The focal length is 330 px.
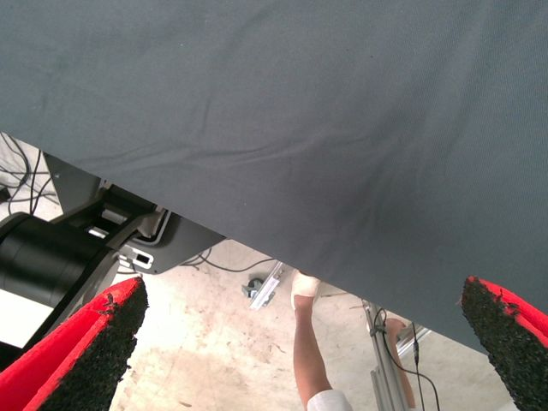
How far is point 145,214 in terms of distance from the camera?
0.807 meters

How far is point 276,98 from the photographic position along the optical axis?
0.244 m

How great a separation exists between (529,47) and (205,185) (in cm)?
25.4

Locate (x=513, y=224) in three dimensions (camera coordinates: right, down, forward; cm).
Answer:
(20.8, 1.1, 28.7)

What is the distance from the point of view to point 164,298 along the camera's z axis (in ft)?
4.734

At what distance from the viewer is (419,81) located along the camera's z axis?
0.769ft

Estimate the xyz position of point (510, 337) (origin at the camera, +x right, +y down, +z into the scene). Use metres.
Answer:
(0.056, 0.030, 0.077)

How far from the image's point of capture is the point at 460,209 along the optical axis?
0.282m

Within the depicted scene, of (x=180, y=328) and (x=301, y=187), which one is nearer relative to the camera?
(x=301, y=187)

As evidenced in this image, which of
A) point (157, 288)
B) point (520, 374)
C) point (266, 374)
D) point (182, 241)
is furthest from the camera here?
point (266, 374)

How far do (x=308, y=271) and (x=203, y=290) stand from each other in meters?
1.177

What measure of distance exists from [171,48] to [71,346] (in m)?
0.216

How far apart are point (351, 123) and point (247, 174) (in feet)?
0.302

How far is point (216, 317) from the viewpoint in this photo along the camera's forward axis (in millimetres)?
1484

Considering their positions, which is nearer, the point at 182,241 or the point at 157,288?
the point at 182,241

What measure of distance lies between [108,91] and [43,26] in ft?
0.179

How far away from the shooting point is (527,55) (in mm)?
222

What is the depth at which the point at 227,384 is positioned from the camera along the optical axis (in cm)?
172.5

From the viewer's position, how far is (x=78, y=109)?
0.251m

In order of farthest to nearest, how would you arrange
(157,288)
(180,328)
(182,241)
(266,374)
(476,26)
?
(266,374)
(180,328)
(157,288)
(182,241)
(476,26)

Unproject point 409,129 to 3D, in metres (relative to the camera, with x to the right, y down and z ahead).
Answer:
(0.102, -0.063, 0.252)

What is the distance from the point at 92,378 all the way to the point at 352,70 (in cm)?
23.2

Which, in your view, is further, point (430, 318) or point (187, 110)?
point (430, 318)
